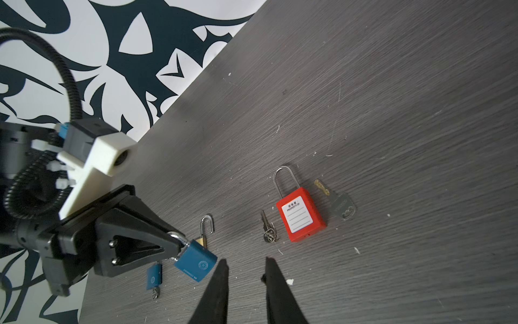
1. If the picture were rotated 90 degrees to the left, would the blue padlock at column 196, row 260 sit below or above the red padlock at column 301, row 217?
Below
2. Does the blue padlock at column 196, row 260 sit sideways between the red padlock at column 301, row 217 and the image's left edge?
Yes
